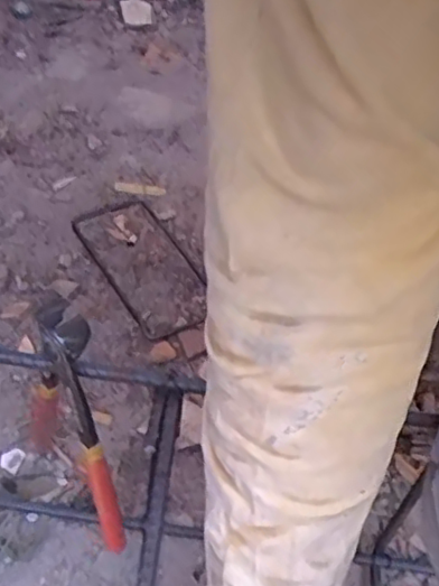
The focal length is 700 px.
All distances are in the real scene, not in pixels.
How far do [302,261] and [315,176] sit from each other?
3.2 centimetres

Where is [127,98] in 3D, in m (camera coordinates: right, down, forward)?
(-0.125, -0.261, 0.941)

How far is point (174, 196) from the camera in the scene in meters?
0.822

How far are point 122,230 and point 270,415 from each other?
0.529 meters

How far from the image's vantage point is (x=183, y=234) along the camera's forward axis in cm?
78.4

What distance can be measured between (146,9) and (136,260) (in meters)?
0.560

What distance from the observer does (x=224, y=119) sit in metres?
0.244

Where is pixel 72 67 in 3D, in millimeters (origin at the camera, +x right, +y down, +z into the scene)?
(-205, -312, 972)

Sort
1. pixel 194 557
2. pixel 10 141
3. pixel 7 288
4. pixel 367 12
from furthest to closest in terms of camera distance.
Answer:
1. pixel 10 141
2. pixel 7 288
3. pixel 194 557
4. pixel 367 12

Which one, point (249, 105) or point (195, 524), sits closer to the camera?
point (249, 105)

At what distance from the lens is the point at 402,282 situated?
26.0 centimetres

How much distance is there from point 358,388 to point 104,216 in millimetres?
558

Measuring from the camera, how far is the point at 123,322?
698mm

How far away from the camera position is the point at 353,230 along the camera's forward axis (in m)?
0.252

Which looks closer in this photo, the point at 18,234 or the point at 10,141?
the point at 18,234

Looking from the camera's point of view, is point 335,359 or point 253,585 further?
point 253,585

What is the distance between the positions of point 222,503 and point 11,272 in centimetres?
47.1

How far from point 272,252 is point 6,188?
1.981 ft

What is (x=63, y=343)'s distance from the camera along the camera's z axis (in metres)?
0.397

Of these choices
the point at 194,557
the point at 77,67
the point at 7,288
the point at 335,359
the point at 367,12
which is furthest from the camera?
the point at 77,67

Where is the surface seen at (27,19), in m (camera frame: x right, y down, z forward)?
(-0.289, -0.409, 1.049)

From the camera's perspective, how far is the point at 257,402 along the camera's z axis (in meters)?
0.277

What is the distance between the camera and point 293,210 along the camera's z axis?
24.8 centimetres
